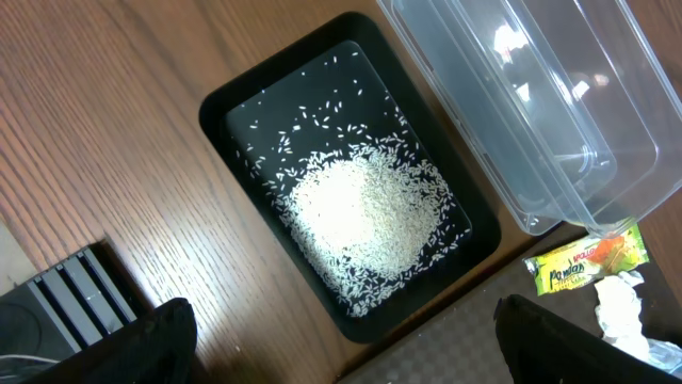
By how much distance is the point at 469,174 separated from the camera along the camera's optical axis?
36.2 cm

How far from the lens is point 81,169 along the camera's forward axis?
32.0 cm

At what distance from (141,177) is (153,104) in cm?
7.1

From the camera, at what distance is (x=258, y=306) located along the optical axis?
34.3cm

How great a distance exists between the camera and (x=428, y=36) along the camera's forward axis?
340mm

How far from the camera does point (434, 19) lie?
0.313 meters

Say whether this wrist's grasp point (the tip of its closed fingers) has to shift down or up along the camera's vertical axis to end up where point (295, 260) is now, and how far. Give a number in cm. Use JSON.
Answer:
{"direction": "down", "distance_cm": 3.4}

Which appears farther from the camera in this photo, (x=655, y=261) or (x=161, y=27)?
(x=655, y=261)

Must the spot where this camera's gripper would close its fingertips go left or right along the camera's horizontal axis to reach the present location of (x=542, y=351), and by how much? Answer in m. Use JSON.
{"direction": "right", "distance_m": 0.045}

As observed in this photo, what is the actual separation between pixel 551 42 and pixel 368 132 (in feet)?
0.739

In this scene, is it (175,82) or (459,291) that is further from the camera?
(459,291)

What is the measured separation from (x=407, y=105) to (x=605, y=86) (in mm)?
196

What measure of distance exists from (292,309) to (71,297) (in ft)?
0.641

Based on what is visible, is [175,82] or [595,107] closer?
[175,82]

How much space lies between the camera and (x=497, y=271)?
37.8 centimetres

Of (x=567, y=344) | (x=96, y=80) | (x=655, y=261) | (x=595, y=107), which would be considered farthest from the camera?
(x=655, y=261)

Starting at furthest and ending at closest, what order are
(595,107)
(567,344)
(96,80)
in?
(595,107)
(96,80)
(567,344)

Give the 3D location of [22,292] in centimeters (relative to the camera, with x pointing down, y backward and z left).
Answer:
(8.8, -30.0, 28.1)

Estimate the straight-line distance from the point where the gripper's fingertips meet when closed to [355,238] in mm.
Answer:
260

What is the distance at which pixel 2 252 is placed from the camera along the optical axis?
0.311 meters

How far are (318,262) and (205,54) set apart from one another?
232 mm

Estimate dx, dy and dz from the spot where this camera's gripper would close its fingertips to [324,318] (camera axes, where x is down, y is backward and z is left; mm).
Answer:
(95, -258, 19)

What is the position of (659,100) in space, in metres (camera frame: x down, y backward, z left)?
(-0.082, -0.305, -0.281)

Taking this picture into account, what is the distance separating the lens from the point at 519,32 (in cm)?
37.8

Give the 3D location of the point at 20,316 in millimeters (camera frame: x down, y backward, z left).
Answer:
(108, -301, 283)

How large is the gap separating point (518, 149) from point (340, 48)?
19.9 centimetres

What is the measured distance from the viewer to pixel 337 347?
35.5 cm
